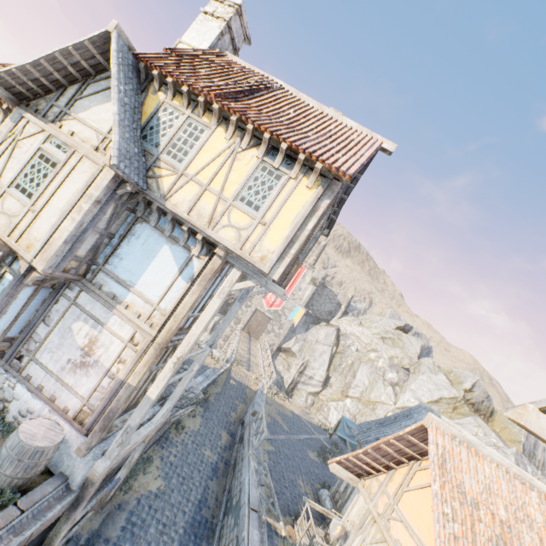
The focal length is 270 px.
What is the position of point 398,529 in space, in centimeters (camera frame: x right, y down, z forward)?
(293, 598, 636)

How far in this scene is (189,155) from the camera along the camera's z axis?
287 inches

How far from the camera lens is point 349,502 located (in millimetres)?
11578

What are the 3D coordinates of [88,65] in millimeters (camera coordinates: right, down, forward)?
(-5024, -5651, 7426)

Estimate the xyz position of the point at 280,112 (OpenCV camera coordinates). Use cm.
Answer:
(22, -492, 835)

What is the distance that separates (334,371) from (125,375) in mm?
36864

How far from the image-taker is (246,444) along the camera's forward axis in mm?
13508

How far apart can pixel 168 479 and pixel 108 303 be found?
8.71 metres

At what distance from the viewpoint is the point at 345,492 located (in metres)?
12.1

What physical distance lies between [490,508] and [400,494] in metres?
1.91

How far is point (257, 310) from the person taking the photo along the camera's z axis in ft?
137

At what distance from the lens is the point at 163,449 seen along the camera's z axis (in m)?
12.4

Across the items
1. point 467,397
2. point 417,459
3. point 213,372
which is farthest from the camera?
point 467,397

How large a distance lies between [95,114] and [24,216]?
3270 millimetres

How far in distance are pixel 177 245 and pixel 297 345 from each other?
3674 cm

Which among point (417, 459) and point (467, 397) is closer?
point (417, 459)

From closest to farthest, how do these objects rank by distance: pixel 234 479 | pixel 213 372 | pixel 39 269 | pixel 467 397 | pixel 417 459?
pixel 39 269 → pixel 417 459 → pixel 234 479 → pixel 213 372 → pixel 467 397

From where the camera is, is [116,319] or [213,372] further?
[213,372]

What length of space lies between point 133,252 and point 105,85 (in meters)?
4.70

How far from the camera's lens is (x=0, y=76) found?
7.13m

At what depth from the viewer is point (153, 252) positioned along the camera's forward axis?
7586 mm

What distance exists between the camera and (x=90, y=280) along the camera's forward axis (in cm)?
756

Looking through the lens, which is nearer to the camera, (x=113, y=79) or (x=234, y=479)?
(x=113, y=79)
